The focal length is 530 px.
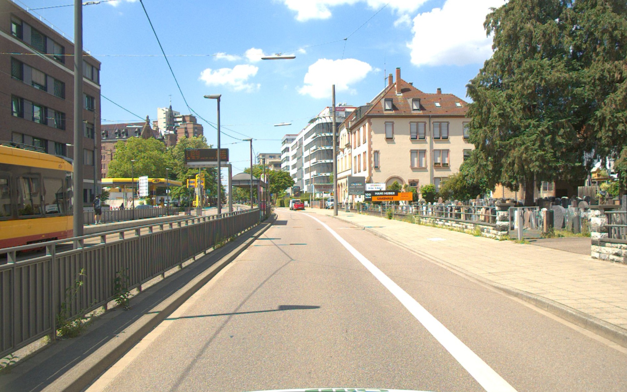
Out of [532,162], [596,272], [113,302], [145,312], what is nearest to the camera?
[145,312]

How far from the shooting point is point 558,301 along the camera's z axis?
7.36m

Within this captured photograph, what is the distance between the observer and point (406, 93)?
6923cm

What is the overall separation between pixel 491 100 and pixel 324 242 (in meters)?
12.5

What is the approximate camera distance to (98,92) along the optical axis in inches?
2415

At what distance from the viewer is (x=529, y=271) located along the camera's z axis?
10.6m

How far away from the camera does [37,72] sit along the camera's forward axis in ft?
155

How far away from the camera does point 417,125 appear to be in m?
66.1

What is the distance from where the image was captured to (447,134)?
218 ft

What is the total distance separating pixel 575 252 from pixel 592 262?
204 cm

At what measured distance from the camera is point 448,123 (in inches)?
2616

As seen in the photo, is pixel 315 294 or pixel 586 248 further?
pixel 586 248

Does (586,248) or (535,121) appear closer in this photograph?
(586,248)

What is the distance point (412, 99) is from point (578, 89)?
41726 millimetres

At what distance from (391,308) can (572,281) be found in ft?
12.3

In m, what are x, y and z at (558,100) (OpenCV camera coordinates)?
(11.55, -4.22, 25.39)

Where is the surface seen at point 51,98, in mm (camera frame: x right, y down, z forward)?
(-25225, -8502, 49706)

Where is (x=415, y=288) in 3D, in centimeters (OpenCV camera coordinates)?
(168, 157, 913)

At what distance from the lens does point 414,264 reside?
12.5 m

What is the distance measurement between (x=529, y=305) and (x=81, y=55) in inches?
267

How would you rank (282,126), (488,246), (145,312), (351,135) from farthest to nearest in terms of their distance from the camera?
(351,135)
(282,126)
(488,246)
(145,312)

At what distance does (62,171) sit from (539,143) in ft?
67.2
